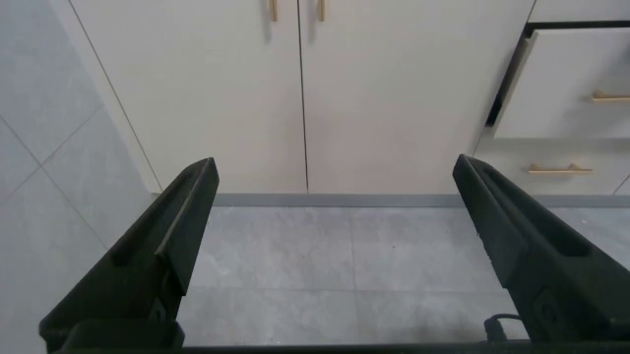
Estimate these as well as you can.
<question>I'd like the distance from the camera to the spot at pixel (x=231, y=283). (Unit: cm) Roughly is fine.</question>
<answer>roughly 85 cm</answer>
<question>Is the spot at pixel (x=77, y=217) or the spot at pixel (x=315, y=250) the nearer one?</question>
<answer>the spot at pixel (x=77, y=217)</answer>
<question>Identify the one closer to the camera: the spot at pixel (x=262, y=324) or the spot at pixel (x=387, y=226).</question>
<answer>the spot at pixel (x=262, y=324)</answer>
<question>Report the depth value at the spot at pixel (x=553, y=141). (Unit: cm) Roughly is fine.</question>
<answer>roughly 76 cm</answer>
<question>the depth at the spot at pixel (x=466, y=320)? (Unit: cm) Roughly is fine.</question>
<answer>roughly 76 cm</answer>
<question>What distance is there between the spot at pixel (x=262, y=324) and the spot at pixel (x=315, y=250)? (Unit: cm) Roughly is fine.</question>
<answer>roughly 24 cm</answer>
